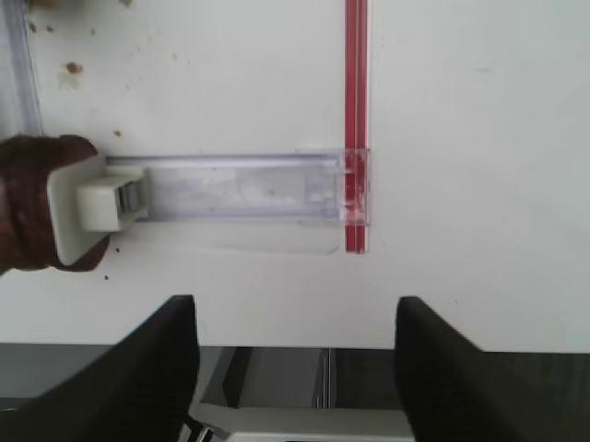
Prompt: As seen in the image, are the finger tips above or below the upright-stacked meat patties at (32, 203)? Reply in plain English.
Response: In the image, the finger tips are below the upright-stacked meat patties at (32, 203).

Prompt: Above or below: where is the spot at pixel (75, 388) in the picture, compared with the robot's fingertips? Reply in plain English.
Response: The spot at pixel (75, 388) appears below the robot's fingertips in the picture.

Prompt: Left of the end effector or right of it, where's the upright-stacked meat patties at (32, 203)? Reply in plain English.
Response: Left, as far as I can tell.

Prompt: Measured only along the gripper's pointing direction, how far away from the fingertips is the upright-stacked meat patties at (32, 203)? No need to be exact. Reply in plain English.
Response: That'd be 3 inches.

